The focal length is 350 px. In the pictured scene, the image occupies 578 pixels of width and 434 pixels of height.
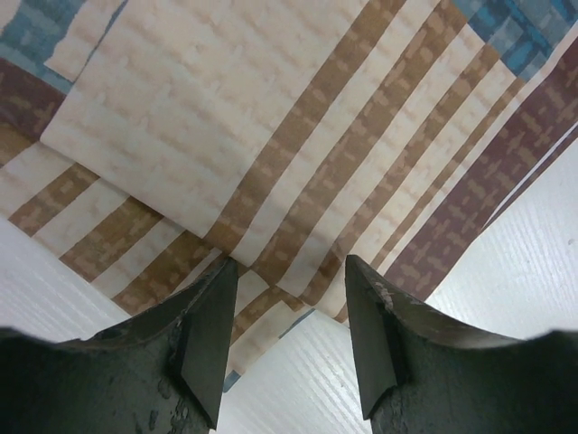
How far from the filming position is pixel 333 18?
128 millimetres

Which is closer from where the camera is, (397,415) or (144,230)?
(397,415)

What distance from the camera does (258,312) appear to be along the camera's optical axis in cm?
15.6

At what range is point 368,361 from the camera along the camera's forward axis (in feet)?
0.33

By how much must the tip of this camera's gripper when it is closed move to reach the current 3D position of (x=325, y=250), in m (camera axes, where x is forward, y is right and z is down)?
(0.005, 0.016, -0.005)

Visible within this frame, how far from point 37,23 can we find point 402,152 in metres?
0.14

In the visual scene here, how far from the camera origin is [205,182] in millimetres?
134

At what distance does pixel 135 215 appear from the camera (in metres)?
0.13

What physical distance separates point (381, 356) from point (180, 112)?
0.336 ft

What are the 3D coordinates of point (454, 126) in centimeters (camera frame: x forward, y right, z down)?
(15.2, 6.9, -3.9)

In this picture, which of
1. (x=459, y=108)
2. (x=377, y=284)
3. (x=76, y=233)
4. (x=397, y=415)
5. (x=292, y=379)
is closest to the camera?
(x=397, y=415)

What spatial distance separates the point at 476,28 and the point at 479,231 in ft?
0.29

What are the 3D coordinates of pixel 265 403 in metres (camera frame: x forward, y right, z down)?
(0.178, -0.015, 0.095)

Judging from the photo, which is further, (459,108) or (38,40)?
(459,108)

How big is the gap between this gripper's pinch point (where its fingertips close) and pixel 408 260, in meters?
0.06

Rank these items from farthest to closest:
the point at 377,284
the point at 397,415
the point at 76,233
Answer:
the point at 76,233 > the point at 377,284 > the point at 397,415

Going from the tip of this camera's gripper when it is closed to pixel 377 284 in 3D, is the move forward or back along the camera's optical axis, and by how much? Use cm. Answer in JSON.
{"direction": "back", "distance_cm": 4.2}

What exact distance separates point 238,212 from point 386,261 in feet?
0.24

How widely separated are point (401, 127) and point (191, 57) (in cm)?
8.6

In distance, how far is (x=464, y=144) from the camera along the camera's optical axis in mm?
156

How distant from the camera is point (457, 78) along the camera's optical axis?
146 mm

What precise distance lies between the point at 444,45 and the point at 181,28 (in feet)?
0.33

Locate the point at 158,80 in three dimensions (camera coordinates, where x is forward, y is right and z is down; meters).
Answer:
(0.121, -0.047, -0.047)

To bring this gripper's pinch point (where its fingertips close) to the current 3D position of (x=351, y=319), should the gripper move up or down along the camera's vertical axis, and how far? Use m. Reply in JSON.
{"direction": "down", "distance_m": 0.018}

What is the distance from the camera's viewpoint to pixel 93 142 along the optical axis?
12.2cm

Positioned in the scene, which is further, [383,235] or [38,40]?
[383,235]

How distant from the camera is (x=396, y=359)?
0.243 feet
